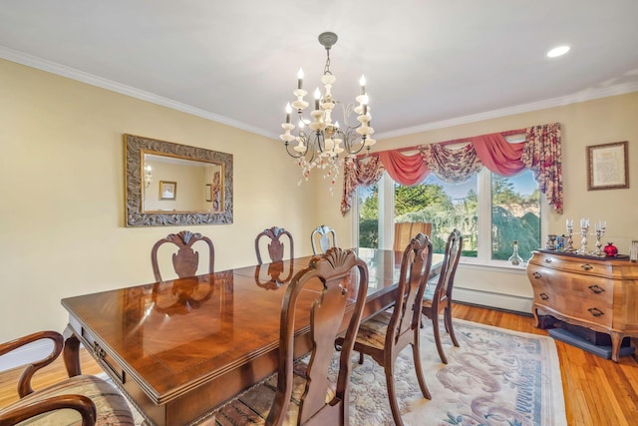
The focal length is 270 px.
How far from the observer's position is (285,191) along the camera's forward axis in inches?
177

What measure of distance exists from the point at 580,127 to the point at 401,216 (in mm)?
2238

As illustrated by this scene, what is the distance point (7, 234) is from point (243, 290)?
2.11 m

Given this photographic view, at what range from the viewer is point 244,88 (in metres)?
2.74

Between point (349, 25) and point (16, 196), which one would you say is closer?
point (349, 25)

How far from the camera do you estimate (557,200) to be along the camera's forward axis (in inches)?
116

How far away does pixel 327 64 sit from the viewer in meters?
2.19

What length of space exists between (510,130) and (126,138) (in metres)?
4.29

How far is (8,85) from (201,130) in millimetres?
1590

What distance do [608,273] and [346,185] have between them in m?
3.12

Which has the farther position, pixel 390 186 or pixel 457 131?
pixel 390 186

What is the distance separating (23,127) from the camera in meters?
2.20

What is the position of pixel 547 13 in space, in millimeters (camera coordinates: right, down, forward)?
(1460, -1272, 1720)

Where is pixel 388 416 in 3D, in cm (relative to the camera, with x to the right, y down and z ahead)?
(42, 123, 162)

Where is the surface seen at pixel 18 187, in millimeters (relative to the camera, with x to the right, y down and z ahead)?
(-2431, -210, 2180)

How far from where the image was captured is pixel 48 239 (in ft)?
7.55

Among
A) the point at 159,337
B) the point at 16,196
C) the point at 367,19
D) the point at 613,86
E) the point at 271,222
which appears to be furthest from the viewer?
the point at 271,222

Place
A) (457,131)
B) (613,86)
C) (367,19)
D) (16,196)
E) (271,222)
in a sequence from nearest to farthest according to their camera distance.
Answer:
1. (367,19)
2. (16,196)
3. (613,86)
4. (457,131)
5. (271,222)

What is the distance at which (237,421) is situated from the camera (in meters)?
1.01

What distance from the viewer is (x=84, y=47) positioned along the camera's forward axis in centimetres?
206

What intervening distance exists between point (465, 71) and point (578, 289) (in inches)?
88.0

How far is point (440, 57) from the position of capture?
2.18 metres

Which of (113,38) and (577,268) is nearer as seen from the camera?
(113,38)
